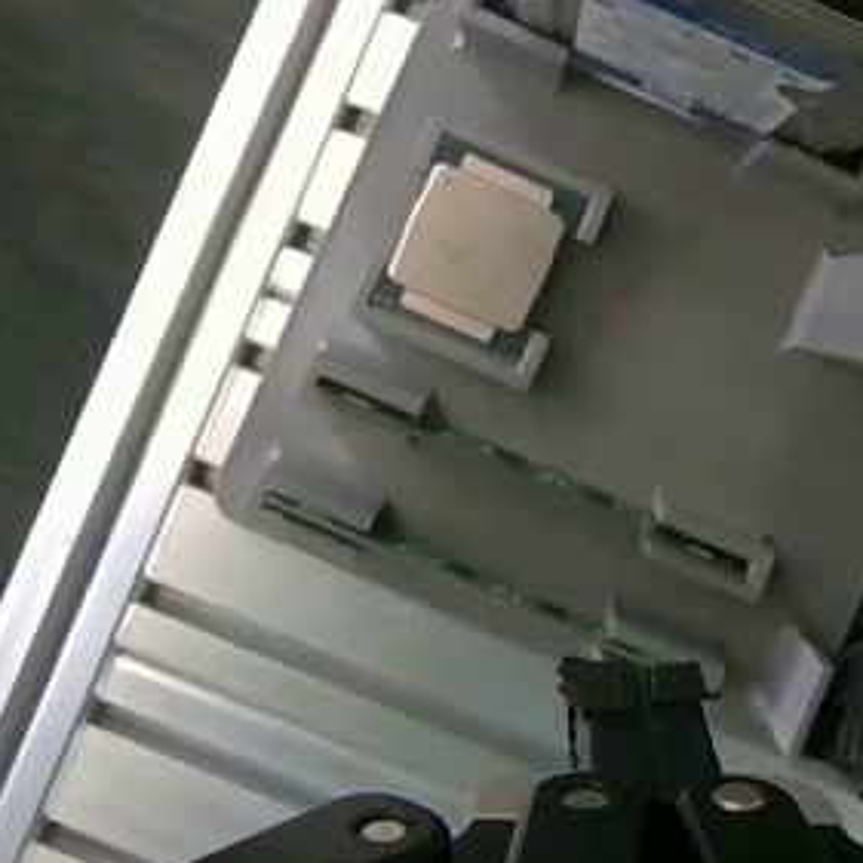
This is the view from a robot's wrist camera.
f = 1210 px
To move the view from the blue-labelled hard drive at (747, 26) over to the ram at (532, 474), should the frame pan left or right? left
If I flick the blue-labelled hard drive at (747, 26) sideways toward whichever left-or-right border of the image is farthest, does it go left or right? left
